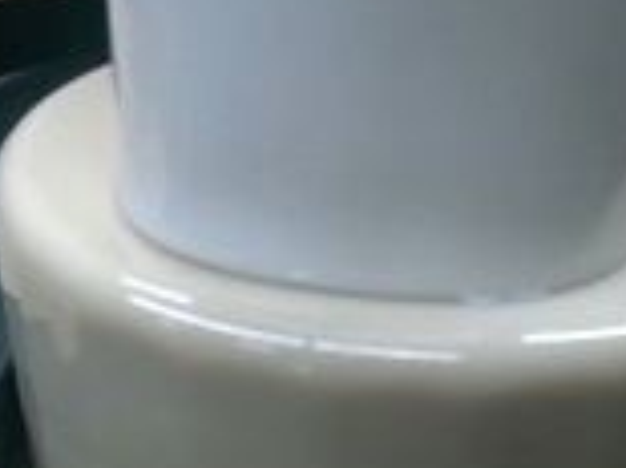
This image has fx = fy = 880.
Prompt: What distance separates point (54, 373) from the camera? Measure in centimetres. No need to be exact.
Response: 6

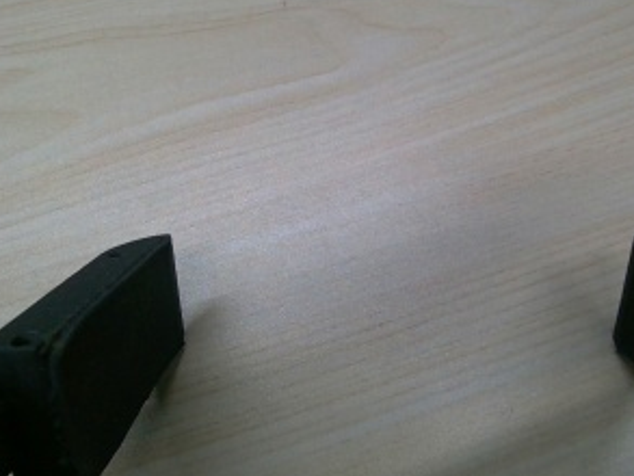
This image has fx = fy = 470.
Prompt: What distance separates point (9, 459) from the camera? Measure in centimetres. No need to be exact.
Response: 6

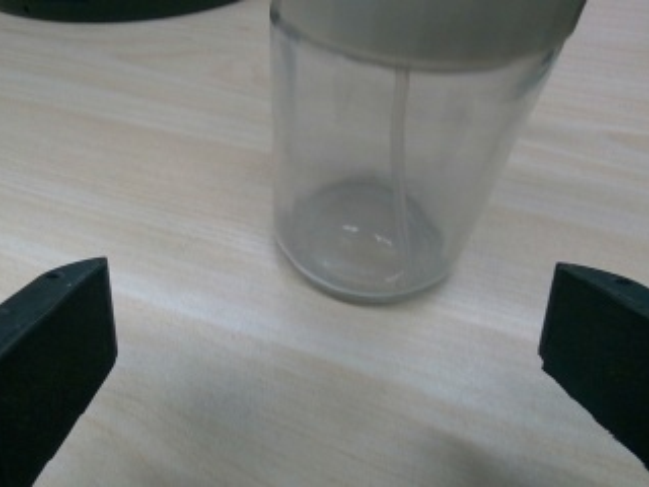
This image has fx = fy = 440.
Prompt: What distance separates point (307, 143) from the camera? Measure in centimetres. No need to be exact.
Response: 10

